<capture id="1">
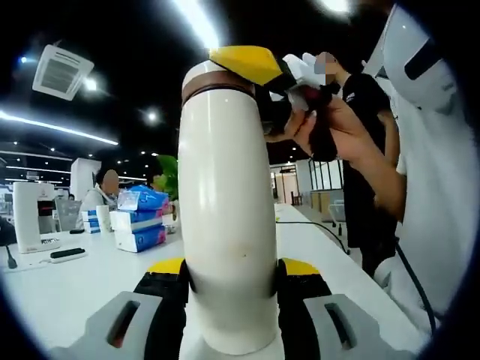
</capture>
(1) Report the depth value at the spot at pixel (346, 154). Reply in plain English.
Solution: Its depth is about 16.6 cm.
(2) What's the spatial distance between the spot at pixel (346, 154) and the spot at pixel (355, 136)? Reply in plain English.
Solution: Approximately 2.7 cm.
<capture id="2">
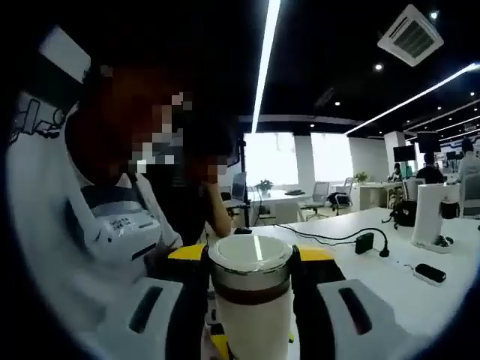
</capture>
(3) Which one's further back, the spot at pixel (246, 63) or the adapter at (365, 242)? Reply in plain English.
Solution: The spot at pixel (246, 63) is farther.
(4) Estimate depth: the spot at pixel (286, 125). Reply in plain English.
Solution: I'd estimate 496.0 cm.
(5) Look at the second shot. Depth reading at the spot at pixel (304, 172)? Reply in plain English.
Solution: Roughly 491.8 cm.
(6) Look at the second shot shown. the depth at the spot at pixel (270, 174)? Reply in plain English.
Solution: 483.3 cm.
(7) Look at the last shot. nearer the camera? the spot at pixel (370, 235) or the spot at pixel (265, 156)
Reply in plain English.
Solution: The spot at pixel (370, 235), it seems.
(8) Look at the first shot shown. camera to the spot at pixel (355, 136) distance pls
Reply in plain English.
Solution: That's 15.2 cm.
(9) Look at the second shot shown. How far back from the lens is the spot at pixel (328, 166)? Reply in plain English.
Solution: The depth is 494.0 cm.
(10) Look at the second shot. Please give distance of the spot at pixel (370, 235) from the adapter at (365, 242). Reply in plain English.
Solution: Just about 3.1 cm.
